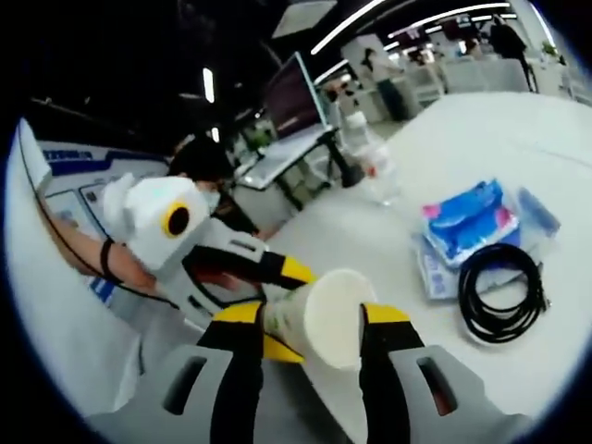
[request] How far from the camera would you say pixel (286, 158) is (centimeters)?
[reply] The camera is 46.6 centimeters from pixel (286, 158).
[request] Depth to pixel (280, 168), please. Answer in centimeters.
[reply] Close to 44.0 centimeters.
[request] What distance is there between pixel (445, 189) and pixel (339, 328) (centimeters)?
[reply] 31.3 centimeters or so.
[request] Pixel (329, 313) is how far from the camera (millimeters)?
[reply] Close to 103 millimeters.
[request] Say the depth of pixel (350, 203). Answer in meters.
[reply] Roughly 0.429 meters from the viewpoint.
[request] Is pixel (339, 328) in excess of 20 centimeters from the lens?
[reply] no
